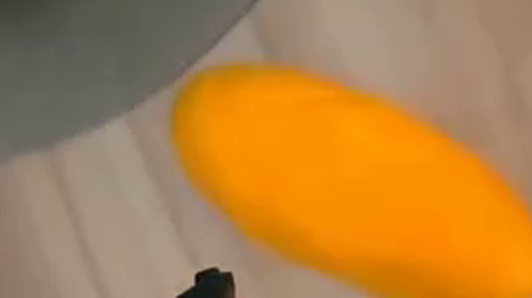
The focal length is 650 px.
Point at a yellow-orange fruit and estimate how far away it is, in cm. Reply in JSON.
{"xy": [345, 183], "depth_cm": 16.8}
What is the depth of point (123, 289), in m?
0.236
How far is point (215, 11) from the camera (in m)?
0.225
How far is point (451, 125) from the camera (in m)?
0.213
